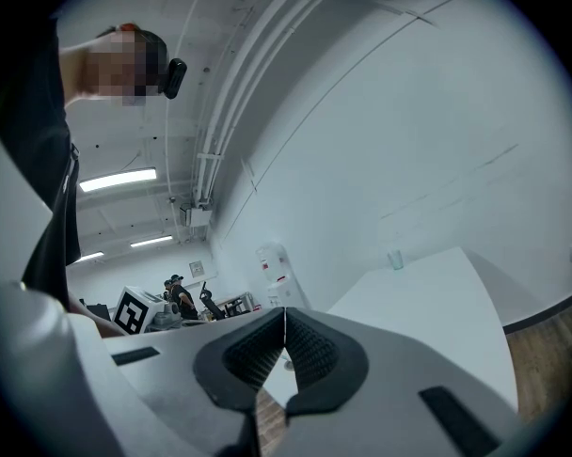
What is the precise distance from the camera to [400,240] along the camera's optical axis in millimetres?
732

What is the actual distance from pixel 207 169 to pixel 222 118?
931 mm

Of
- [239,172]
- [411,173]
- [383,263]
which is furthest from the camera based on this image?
[239,172]

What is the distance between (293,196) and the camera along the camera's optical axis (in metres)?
1.333

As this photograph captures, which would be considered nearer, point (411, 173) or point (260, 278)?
point (411, 173)

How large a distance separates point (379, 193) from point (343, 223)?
0.332 m

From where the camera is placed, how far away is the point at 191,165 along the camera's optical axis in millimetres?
2326

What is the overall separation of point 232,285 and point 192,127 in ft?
10.921

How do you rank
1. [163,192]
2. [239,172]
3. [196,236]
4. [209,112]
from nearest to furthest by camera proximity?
[209,112]
[239,172]
[163,192]
[196,236]

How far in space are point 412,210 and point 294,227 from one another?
38.65 inches

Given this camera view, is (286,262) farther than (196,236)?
No

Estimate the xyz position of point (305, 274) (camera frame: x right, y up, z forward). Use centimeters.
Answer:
(19.5, -46.4, 139.2)

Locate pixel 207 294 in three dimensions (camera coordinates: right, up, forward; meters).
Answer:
(-1.178, -0.985, 1.853)

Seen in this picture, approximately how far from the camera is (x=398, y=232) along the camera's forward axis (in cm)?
73.6

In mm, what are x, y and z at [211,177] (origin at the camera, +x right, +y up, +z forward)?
(-1132, 781, 1958)

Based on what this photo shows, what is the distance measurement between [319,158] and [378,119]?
51.6cm

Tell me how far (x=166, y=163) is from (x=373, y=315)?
110.86 inches

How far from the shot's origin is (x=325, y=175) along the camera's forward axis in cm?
105.7

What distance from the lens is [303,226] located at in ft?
4.306

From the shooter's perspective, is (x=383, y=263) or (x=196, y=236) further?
(x=196, y=236)

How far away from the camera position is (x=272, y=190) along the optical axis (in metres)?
1.552

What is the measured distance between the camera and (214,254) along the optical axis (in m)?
4.028

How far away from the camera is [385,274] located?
0.678 m
